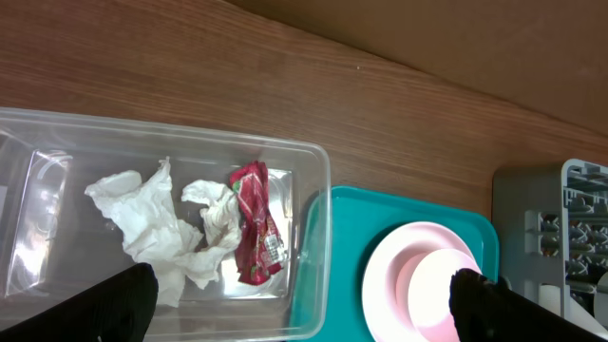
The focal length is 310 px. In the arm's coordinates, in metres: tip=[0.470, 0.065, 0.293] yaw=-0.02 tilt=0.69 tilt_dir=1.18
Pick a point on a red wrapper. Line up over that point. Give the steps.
Red wrapper: pixel (258, 255)
Spot straight below the gripper: (238, 241)
Gap right in the image ≈ 0.022 m
Gap up in the image ≈ -0.015 m
Image right, in the arm's axes = (cos(yaw), sin(yaw)) = (cos(-0.02), sin(-0.02)) = (1.000, -0.020)
Image up, in the arm's axes = (-sin(yaw), cos(yaw)) = (0.020, 1.000)
Move = gap right * image right + gap up * image up = 0.022 * (1.000, -0.020) + (-0.015) * (0.020, 1.000) = (0.022, -0.015) m
Goal = tip + move = (0.470, 0.065) + (0.022, -0.015) = (0.492, 0.050) m
Distance to move = sqrt(0.022^2 + (-0.015)^2) = 0.027 m
Lined up before the move (within 0.02 m)? 0.027 >= 0.02, so no
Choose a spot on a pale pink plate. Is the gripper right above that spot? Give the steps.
Pale pink plate: pixel (419, 237)
Spot straight below the gripper: (238, 241)
Gap right in the image ≈ 0.249 m
Gap up in the image ≈ 0.002 m
Image right, in the arm's axes = (cos(yaw), sin(yaw)) = (cos(-0.02), sin(-0.02)) = (1.000, -0.020)
Image up, in the arm's axes = (-sin(yaw), cos(yaw)) = (0.020, 1.000)
Move = gap right * image right + gap up * image up = 0.249 * (1.000, -0.020) + 0.002 * (0.020, 1.000) = (0.249, -0.003) m
Goal = tip + move = (0.470, 0.065) + (0.249, -0.003) = (0.719, 0.062) m
Distance to move = sqrt(0.249^2 + (-0.003)^2) = 0.249 m
Lined up (within 0.02 m)? 0.249 >= 0.02, so no
